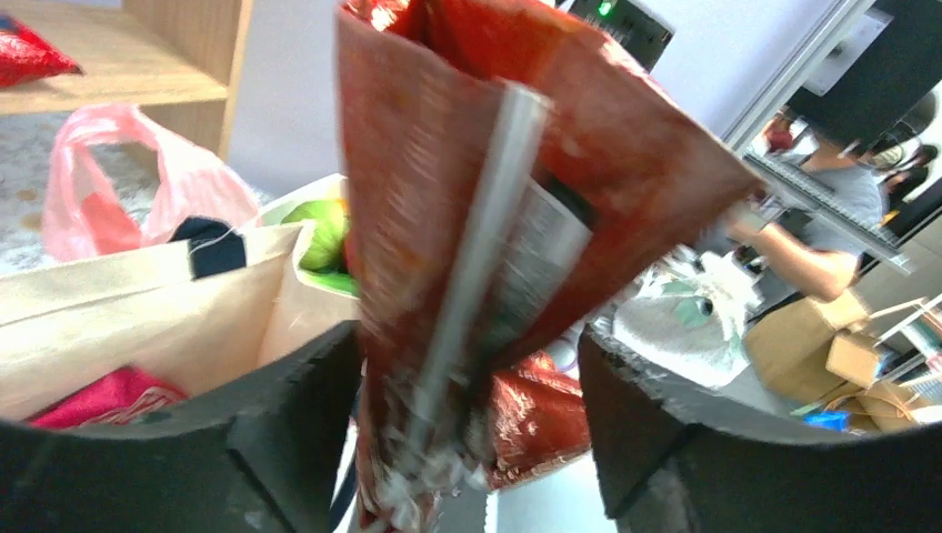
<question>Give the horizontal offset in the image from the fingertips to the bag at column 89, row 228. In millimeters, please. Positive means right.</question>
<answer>-294</answer>
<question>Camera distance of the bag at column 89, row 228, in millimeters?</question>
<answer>363</answer>
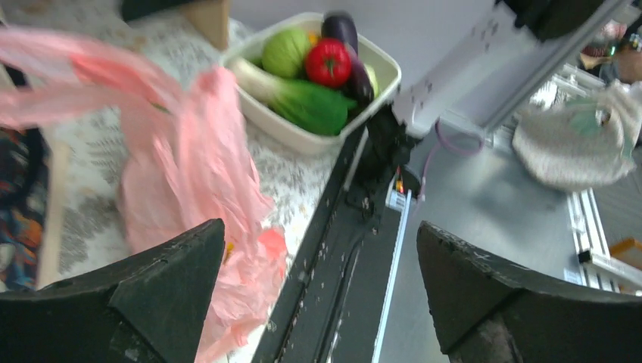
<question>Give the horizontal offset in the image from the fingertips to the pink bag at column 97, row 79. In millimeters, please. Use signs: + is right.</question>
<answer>-190</answer>
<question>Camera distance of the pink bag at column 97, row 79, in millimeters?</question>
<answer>275</answer>
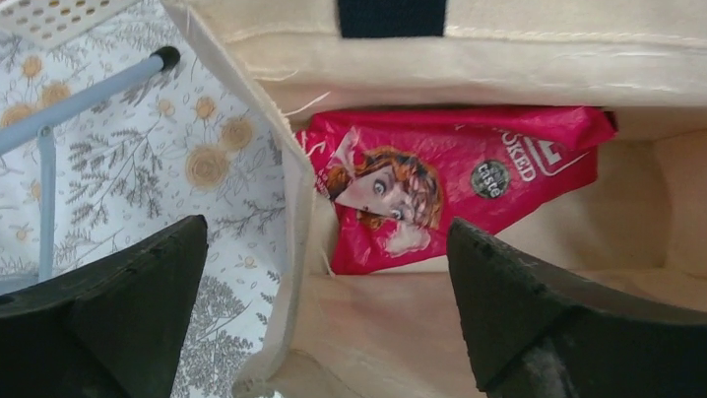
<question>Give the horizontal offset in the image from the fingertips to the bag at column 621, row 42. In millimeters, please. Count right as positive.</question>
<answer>112</answer>
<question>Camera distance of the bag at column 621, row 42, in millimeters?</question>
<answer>157</answer>
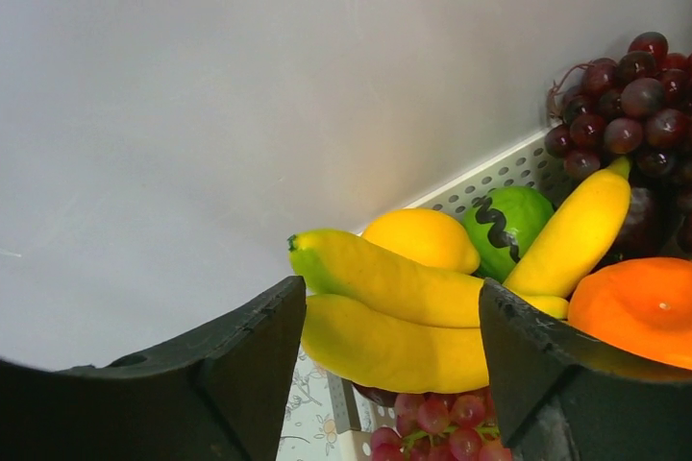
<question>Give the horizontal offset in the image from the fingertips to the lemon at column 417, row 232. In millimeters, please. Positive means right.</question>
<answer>17</answer>
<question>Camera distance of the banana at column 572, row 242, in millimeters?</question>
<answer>230</answer>
